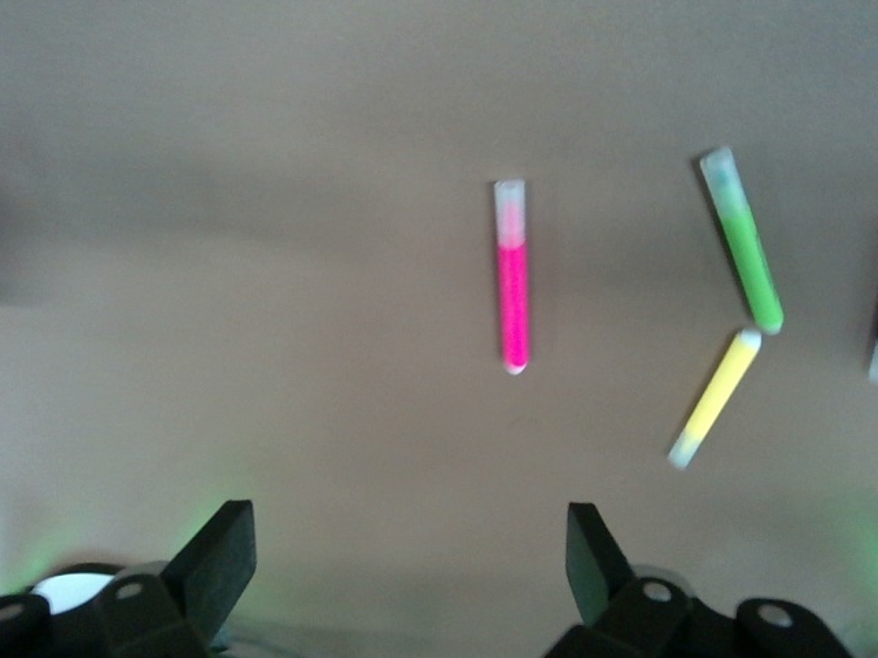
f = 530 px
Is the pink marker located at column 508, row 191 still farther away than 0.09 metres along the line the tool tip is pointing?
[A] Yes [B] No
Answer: A
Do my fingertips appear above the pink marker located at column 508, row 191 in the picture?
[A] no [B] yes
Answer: A
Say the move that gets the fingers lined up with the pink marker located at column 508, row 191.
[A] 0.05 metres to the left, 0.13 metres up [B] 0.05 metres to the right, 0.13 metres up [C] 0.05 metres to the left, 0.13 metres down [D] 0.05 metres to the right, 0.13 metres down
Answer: B
